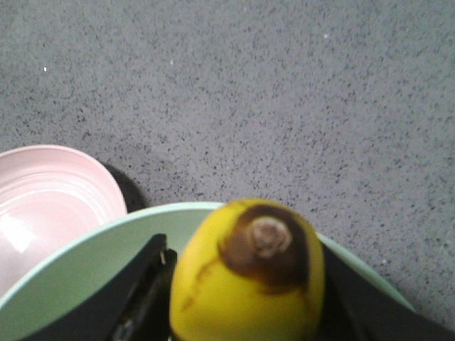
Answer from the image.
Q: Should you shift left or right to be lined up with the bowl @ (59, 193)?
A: Left
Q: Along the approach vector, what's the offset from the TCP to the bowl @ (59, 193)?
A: About 163 mm
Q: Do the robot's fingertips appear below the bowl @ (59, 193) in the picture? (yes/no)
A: Yes
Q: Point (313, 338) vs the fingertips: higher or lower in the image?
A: Lower
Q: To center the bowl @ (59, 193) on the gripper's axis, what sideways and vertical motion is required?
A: 140 mm to the left, 55 mm down
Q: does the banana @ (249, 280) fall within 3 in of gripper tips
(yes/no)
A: Yes
